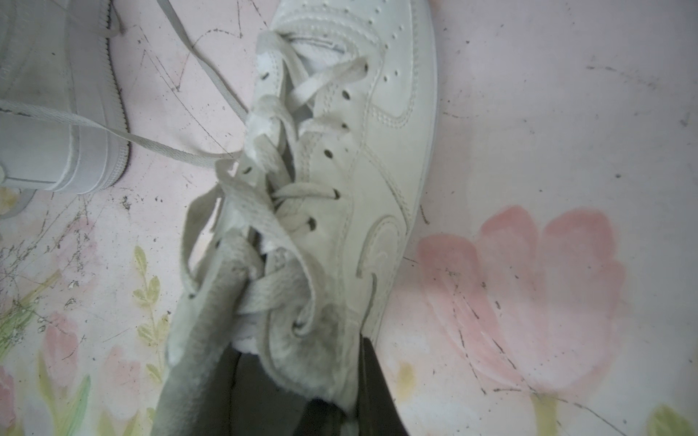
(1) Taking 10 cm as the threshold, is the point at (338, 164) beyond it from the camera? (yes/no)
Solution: No
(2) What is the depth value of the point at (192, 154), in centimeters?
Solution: 20.8
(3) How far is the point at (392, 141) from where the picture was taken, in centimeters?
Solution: 10.1
